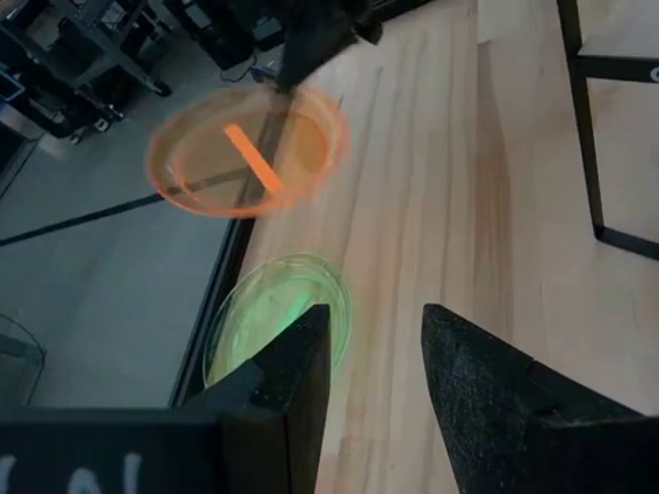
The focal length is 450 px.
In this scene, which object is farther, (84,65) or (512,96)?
(84,65)

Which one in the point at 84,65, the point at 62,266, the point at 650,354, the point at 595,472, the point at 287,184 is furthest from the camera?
the point at 84,65

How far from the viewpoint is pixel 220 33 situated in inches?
112.47

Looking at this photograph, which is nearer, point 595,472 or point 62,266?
point 595,472

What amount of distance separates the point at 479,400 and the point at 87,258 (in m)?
3.012

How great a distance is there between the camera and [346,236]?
1.356 ft

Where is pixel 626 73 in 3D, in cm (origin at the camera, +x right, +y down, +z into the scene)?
(12.1, -7.1, 17.6)

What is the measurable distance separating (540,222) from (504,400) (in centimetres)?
28.5

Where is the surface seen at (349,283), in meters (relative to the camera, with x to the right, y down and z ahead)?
(0.017, 0.031, 0.382)

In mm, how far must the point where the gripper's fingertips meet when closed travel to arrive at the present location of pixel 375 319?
244

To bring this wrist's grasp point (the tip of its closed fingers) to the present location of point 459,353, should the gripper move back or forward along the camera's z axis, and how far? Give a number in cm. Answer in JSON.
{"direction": "back", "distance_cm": 2.9}

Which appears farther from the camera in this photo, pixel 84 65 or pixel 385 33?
pixel 84 65

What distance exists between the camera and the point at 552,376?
6.8 centimetres

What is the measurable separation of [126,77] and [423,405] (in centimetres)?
421.0

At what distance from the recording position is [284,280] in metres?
0.425

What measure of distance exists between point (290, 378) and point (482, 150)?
0.355 meters

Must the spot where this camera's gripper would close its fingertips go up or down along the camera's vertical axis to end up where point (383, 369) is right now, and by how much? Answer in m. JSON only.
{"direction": "down", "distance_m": 0.070}

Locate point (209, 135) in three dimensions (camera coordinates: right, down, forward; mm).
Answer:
(-102, -95, 382)

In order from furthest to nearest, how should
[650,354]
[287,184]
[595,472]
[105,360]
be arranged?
[105,360] > [287,184] > [650,354] > [595,472]

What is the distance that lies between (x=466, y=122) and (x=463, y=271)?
0.510 feet

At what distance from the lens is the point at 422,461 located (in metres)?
0.275

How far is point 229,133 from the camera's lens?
37.9 centimetres

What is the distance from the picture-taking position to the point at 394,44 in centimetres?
53.9

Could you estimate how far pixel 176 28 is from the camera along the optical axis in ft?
13.565

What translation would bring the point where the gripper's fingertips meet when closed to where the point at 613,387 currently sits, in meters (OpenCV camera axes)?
(0.145, 0.059, 0.132)

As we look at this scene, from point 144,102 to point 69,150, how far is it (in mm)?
958

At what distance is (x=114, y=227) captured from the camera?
8.965 feet
